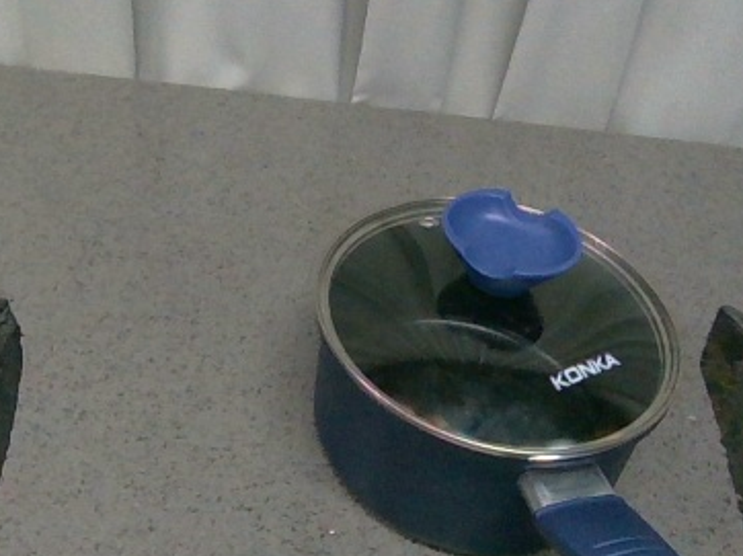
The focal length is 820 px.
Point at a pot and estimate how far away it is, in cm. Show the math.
Location: (483, 415)
Edge pixels: (343, 481), (663, 411)
Span in pixels = √((663 - 343)² + (481 - 411)²) = 328 px
True span ≈ 14.7 cm
Depth = focal length × true span / span in pixels = 820 × 14.7 / 328 = 36.8 cm
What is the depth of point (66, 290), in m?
0.508
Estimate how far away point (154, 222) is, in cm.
56.9
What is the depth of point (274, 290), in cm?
51.9
